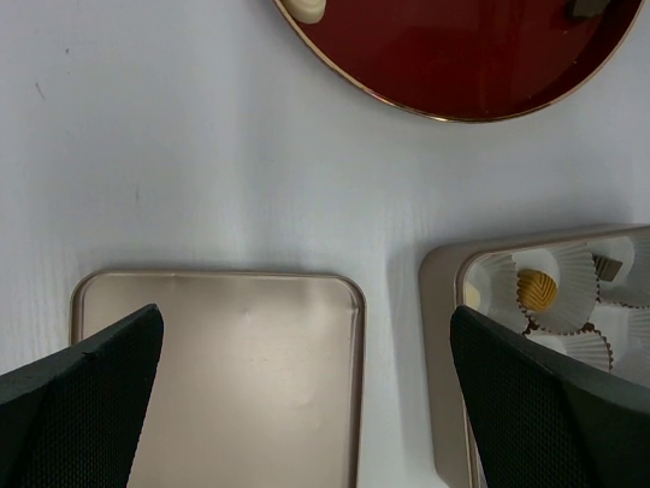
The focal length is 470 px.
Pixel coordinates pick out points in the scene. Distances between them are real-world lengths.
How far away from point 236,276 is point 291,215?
5.4cm

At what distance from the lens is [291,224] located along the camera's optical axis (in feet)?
1.033

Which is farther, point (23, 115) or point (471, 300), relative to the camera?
point (471, 300)

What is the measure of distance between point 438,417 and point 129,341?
0.868 feet

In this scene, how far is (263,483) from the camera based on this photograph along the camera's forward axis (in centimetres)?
31.5

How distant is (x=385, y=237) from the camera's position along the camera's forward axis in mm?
330

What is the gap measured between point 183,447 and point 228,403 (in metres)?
0.040

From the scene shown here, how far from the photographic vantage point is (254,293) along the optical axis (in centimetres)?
31.0

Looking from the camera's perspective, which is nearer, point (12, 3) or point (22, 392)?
point (22, 392)

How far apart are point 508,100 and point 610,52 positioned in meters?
0.077

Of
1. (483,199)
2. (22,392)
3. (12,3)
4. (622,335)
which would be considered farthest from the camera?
(622,335)

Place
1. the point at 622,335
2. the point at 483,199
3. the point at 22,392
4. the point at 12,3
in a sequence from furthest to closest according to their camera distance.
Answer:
the point at 622,335
the point at 483,199
the point at 12,3
the point at 22,392

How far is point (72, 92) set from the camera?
28.3cm

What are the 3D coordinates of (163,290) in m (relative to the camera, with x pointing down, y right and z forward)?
(0.030, -0.103, 0.297)

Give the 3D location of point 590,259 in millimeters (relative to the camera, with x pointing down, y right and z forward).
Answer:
(11, 187, 334)

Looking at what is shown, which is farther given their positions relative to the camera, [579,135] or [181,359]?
[579,135]

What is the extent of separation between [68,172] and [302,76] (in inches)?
6.26

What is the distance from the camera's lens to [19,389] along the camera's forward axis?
8.1 centimetres

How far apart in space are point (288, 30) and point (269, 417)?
0.256m

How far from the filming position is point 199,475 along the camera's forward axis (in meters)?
0.305

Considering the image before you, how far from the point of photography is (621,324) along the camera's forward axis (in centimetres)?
36.7

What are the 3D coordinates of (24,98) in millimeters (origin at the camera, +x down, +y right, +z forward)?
(-86, -178, 277)

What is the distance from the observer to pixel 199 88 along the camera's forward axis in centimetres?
29.9
